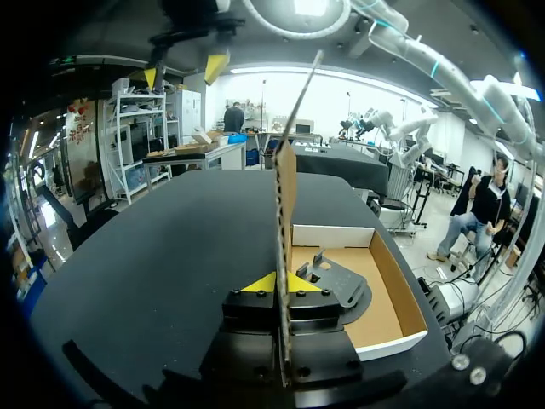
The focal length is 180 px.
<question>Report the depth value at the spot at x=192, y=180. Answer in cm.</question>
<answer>61 centimetres</answer>
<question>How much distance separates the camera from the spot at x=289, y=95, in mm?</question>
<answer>3851 millimetres</answer>
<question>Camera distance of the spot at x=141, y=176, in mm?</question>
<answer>2258 millimetres</answer>
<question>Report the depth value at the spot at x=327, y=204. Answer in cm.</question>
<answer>46 centimetres</answer>
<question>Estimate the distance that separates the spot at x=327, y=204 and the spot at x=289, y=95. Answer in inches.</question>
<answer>176 inches</answer>
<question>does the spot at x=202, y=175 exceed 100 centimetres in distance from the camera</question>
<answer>No</answer>
